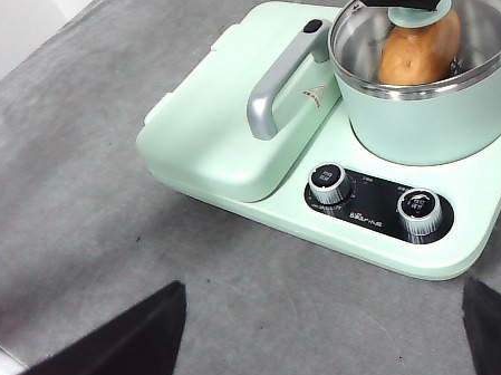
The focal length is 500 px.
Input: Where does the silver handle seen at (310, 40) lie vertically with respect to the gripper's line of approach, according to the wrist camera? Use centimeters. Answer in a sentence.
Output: Viewed through the wrist-mounted camera, the silver handle seen at (310, 40) is displaced vertically from the gripper's boresight by 2.0 centimeters up.
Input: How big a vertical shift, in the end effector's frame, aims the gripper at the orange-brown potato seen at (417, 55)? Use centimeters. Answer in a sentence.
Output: From the hand camera's perspective, the orange-brown potato seen at (417, 55) is offset from the gripper centerline by 1.6 centimeters up.
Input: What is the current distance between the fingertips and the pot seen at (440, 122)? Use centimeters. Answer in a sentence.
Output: The pot seen at (440, 122) is located 29.0 centimeters from the end effector's fingertips.
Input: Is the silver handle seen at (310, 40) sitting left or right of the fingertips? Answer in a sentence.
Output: To line up with the silver handle seen at (310, 40), the gripper must shift left.
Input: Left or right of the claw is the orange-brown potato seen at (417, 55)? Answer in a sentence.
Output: Horizontally, the orange-brown potato seen at (417, 55) is offset from the gripper to the right.
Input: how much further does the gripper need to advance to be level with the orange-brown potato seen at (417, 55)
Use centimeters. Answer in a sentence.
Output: Counting only the direction the gripper points, the orange-brown potato seen at (417, 55) is ahead of the jaw tips by 31.2 centimeters.
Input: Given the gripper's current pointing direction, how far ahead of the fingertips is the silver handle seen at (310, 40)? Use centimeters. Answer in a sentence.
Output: Moving straight along its axis, the tool tip reaches the level of the silver handle seen at (310, 40) after 38.0 centimeters.
